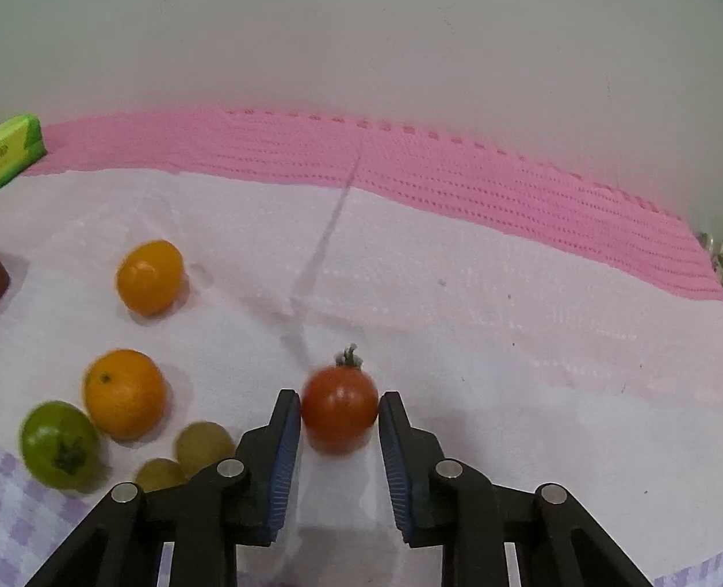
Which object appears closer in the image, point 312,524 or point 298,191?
point 312,524

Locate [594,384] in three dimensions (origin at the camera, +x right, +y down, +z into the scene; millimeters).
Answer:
(137, 51, 170)

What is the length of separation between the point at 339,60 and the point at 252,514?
15.05 inches

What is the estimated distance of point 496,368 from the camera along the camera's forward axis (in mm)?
169

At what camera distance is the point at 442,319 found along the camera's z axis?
184mm

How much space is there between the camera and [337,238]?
215 millimetres

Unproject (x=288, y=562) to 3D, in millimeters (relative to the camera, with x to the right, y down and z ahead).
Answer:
(-25, 97, 99)

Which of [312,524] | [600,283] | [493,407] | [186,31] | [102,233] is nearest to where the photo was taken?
[312,524]

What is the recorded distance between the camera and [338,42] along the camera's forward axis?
0.975 feet

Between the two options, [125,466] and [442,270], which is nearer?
[125,466]

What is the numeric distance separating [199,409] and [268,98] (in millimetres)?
343

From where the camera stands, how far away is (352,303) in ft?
0.588

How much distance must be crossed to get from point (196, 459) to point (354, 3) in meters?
0.386

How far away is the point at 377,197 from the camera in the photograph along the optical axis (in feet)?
0.835

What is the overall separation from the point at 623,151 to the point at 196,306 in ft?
1.540

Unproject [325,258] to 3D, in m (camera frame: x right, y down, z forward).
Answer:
(-0.020, -0.020, 0.201)

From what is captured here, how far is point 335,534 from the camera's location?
109 millimetres

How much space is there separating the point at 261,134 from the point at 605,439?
36.8 cm

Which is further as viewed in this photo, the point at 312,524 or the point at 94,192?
the point at 94,192

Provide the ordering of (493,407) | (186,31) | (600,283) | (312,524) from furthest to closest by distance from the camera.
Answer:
(186,31), (600,283), (493,407), (312,524)

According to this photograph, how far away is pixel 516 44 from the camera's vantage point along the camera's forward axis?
27.1 centimetres

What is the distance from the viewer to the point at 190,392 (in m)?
0.140

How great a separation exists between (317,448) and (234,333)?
71 millimetres
